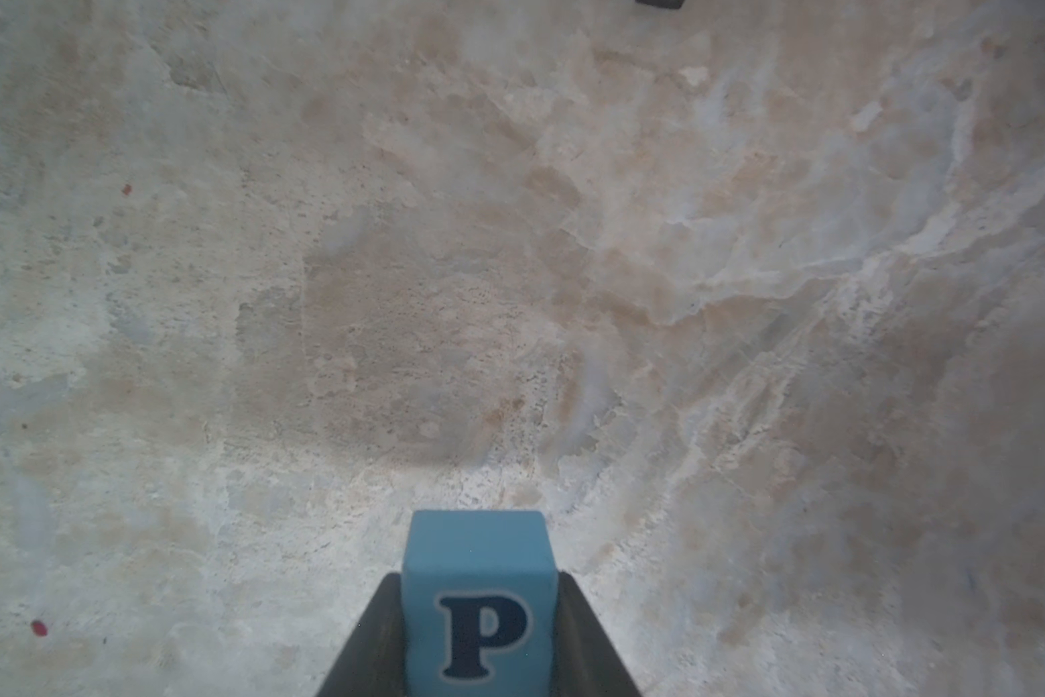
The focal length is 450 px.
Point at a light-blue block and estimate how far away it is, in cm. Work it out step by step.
Pixel: (480, 577)
Edges: (402, 606), (554, 606)
Size in the image = 554 - 402 = 152 px
True size ≈ 2.8 cm
Distance from the camera = focal length * true size / size in the image = 450 * 2.8 / 152 = 8.3 cm
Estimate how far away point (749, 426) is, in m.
0.132
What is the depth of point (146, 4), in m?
0.113
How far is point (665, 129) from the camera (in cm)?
12.3
